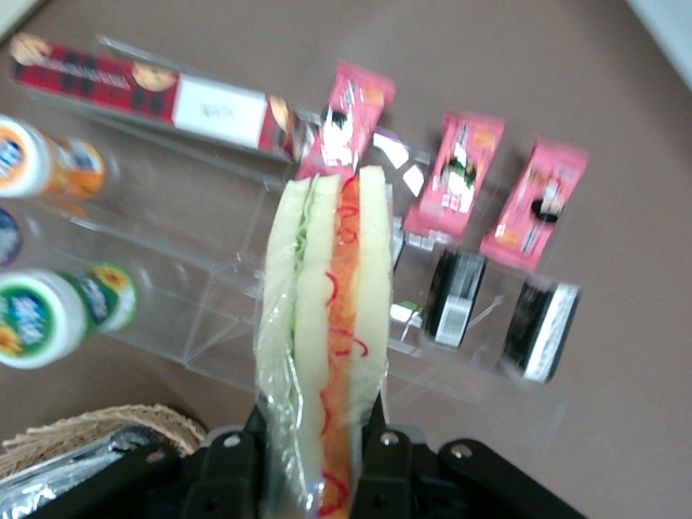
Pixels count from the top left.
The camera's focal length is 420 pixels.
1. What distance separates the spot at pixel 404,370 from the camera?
47.1 centimetres, roughly.
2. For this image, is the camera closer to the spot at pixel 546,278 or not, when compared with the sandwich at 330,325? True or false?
false
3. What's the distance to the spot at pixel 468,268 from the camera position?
Roughly 31.6 centimetres.
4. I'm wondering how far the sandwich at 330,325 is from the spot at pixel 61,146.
That's roughly 31.4 centimetres.
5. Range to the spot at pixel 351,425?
Approximately 12.3 centimetres.
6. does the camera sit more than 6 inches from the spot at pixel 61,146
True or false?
true
